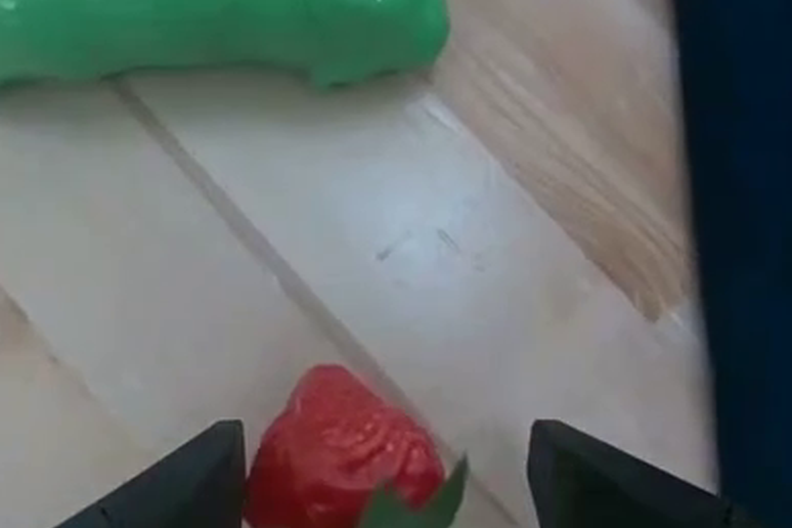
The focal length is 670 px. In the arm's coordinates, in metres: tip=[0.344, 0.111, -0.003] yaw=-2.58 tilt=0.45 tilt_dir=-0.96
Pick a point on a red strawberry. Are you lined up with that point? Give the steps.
Red strawberry: at (338, 457)
Where the gripper would land: (390, 445)
Gap right in the picture ≈ -0.009 m
Gap up in the picture ≈ -0.001 m
Picture right, in the arm's axes = (cos(yaw), sin(yaw)) = (cos(-2.58), sin(-2.58)) = (-0.846, -0.533)
Picture up, in the arm's axes = (-sin(yaw), cos(yaw)) = (0.533, -0.846)
Move = gap right × picture right + gap up × picture up = -0.009 × (-0.846, -0.533) + (-0.001) × (0.533, -0.846) = (0.007, 0.006) m
Target = tip + move = (0.344, 0.111) + (0.007, 0.006) = (0.351, 0.117) m
Distance to move = √(0.007² + 0.006²) = 0.009 m
Lined up (within 0.02 m)? 0.009 < 0.02, so yes
